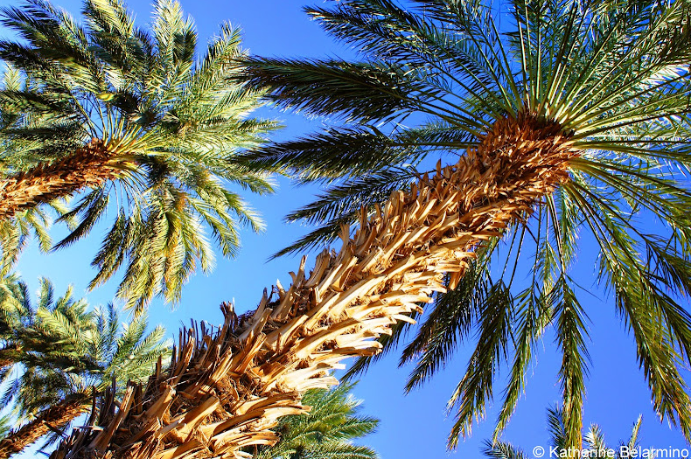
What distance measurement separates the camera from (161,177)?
11033 mm

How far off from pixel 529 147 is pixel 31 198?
8408mm

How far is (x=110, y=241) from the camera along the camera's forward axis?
11.3 meters

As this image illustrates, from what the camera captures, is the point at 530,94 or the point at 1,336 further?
the point at 1,336

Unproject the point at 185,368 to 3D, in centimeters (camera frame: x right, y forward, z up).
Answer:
(-69, 202, -60)

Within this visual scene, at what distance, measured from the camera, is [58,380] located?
13.0 m

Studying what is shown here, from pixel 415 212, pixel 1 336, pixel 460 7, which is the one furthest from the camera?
pixel 1 336

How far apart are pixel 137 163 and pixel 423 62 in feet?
24.7

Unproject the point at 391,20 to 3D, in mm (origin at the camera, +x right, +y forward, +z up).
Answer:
(623, 6359, 2832)

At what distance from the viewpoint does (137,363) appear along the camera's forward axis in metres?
12.3

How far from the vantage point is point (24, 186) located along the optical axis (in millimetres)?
8178

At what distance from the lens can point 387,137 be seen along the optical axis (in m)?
6.22

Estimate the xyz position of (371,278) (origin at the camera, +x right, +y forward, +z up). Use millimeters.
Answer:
(150, 2723, -284)

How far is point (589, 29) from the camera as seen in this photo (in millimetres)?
6004

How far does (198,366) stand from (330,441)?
9887 mm

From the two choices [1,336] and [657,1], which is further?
[1,336]

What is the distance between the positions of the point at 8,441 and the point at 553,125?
11498 mm

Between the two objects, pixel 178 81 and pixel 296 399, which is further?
pixel 178 81

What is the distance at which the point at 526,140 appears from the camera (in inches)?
173

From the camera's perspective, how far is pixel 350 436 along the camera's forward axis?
36.8 feet

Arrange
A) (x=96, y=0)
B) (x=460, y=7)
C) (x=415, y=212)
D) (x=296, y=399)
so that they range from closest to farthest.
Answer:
1. (x=296, y=399)
2. (x=415, y=212)
3. (x=460, y=7)
4. (x=96, y=0)

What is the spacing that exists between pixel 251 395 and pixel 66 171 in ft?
27.6

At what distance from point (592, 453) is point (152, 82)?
42.0 ft
